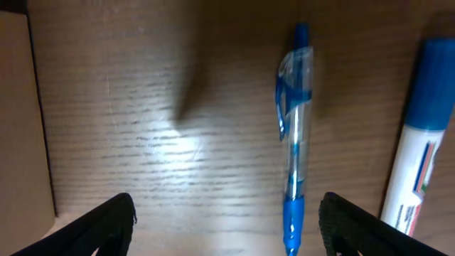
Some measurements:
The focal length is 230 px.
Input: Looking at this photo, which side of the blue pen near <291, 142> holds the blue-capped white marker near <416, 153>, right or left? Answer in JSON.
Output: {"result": "right"}
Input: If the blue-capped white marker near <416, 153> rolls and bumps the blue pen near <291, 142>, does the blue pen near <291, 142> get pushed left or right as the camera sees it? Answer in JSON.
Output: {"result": "left"}
